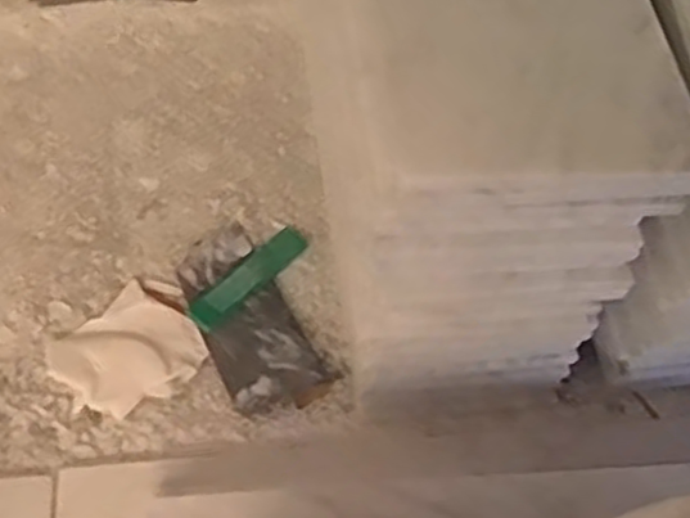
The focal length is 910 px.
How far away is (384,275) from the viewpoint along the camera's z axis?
1.669 ft

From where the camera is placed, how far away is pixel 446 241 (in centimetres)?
49.0

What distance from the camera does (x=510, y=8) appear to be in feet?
1.543

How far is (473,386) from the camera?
2.202ft

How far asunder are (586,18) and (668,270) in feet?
0.614

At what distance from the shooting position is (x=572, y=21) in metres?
0.466

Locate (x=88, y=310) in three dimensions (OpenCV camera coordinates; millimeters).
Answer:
(-195, 39, 698)

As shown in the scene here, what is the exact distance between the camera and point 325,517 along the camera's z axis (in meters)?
0.580

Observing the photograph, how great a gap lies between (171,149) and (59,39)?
6.28 inches

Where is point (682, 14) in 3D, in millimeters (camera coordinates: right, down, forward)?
(186, -134, 493)

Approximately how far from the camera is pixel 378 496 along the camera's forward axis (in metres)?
0.597

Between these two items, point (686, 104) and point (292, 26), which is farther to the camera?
point (292, 26)

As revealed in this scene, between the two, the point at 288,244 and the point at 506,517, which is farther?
the point at 288,244

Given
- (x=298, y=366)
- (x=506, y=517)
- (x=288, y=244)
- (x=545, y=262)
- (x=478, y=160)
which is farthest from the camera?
(x=288, y=244)

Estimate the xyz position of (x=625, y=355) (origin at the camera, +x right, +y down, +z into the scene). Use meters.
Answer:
(0.201, 0.069, 0.660)

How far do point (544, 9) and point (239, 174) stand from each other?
0.364 meters

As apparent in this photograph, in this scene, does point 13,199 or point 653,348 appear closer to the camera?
point 653,348

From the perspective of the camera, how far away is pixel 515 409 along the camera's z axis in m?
0.684

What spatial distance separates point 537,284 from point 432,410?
17.7 centimetres

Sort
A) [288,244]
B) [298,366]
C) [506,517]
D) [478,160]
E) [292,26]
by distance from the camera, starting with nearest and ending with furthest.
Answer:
[478,160] < [506,517] < [298,366] < [288,244] < [292,26]

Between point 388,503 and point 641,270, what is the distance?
0.742ft

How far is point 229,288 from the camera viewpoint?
2.313 ft

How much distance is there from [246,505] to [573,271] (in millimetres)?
250
